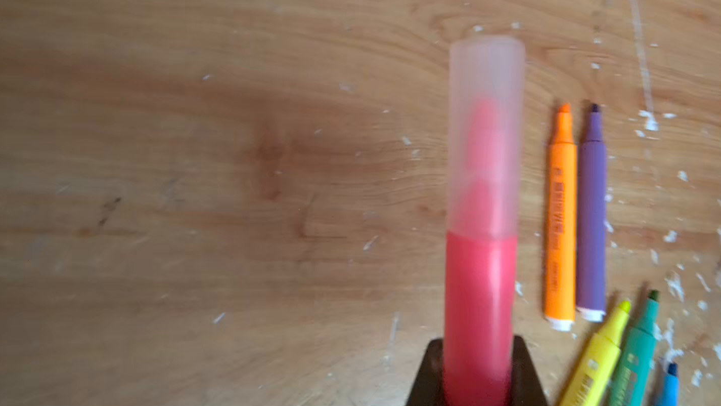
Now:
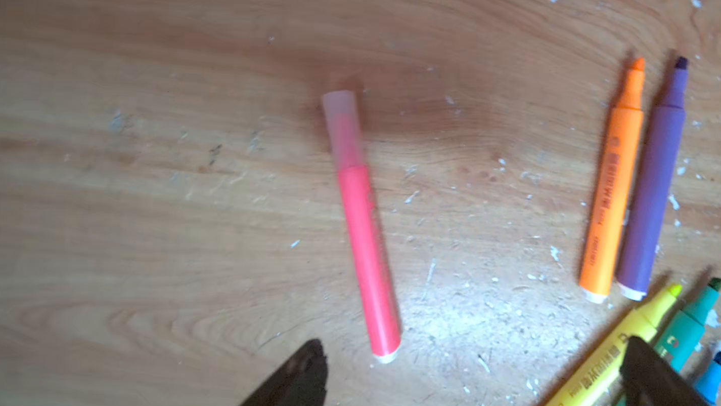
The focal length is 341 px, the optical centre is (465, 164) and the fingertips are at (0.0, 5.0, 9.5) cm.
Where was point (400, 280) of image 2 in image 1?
[358, 345]
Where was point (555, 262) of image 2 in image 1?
[520, 297]
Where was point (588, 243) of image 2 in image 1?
[548, 270]
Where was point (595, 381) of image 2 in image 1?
out of view
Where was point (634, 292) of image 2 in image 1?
[595, 313]
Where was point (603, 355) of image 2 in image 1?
[579, 388]
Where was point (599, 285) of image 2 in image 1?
[565, 310]
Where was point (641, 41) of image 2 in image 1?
[562, 92]
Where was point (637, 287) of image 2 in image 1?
[596, 307]
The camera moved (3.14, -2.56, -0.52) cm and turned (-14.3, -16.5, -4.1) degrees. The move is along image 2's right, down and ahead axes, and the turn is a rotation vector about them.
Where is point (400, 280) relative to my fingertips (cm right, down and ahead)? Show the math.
In image 1: (358, 345)
Lens distortion: small
Without the rotation = (358, 345) rotated by (14.3, 16.5, 4.1) degrees = (456, 237)
Shift in x = 456 − 400 = 56 px
Pixels from centre = 456 − 465 = -9 px
Depth = (focal length × move right − pixels from centre × move ahead) ÷ shift = (341 × 3.14 − (-9) × (-0.52)) ÷ 56 = (1070.74 − 4.68) ÷ 56 = 1066.06 ÷ 56 = 19.0 cm
Right of the camera ≈ -3.7 cm
Down from the camera ≈ 6.1 cm
Offset = (right, down, depth) − fingertips = (-3.7, 6.1, 19.0) − (0.0, 5.0, 9.5) = (-3.7, 1.1, 9.5) cm
Between the fingers? no
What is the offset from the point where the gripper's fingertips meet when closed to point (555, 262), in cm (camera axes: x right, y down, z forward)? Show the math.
In image 1: (520, 297)
Lens distortion: small
Without the rotation = (520, 297) rotated by (14.3, 16.5, 4.1) degrees = (614, 220)
Shift in x = 614 − 555 = 59 px
Pixels from centre = 614 − 465 = 149 px
Depth = (focal length × move right − pixels from centre × move ahead) ÷ shift = (341 × 3.14 − 149 × (-0.52)) ÷ 59 = (1070.74 − (-77.48)) ÷ 59 = 1148.22 ÷ 59 = 19.5 cm
Right of the camera ≈ 5.2 cm
Down from the camera ≈ 5.3 cm
Offset = (right, down, depth) − fingertips = (5.2, 5.3, 19.5) − (0.0, 5.0, 9.5) = (5.2, 0.3, 10.0) cm
Between the fingers? no
